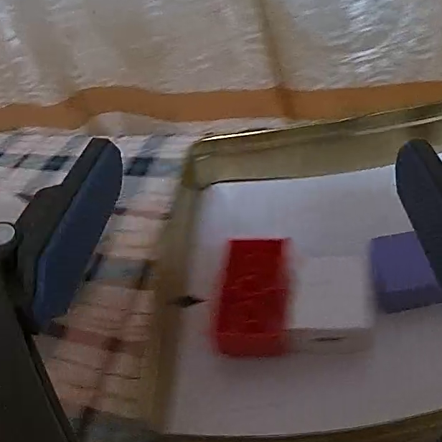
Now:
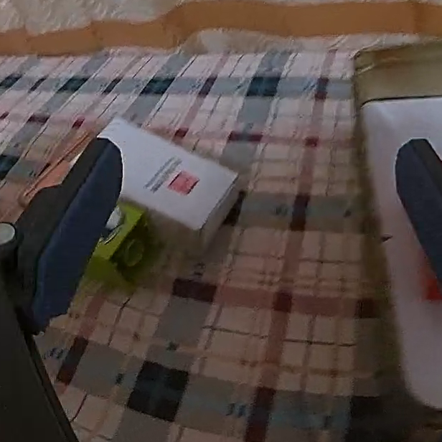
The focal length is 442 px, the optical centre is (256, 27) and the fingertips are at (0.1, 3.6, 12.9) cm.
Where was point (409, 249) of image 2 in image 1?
[217, 312]
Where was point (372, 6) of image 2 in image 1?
[238, 94]
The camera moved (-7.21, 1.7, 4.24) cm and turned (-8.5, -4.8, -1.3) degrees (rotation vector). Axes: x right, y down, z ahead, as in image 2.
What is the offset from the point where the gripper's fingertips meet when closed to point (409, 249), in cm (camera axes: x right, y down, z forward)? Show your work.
Match in image 1: (217, 312)
Lens distortion: too large to triangulate
Depth by eye: about 16.8 cm
Right of the camera: about 6.7 cm
Down from the camera: about 9.7 cm
Offset = (right, down, depth) - fingertips = (6.7, 9.7, 16.8) - (0.1, 3.6, 12.9) = (6.6, 6.1, 3.9) cm
Between the fingers? no
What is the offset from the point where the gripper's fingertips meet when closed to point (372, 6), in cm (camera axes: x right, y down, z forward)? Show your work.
Match in image 1: (238, 94)
Lens distortion: small
Without the rotation = (238, 94) rotated by (8.5, 4.8, 1.3) degrees = (274, 28)
Disparity in x = 274 - 372 = -98 px
Pixels from centre = 274 - 256 = 18 px
Depth = (focal length * move right - pixels from centre * move ahead) / disparity = (442 * (-7.21) - 18 * 4.24) / (-98) = (-3186.82 - 76.32) / (-98) = -3263.14 / (-98) = 33.3 cm
Right of the camera: about 9.0 cm
Down from the camera: about -1.6 cm
Offset = (right, down, depth) - fingertips = (9.0, -1.6, 33.3) - (0.1, 3.6, 12.9) = (8.9, -5.2, 20.4) cm
Between the fingers? no
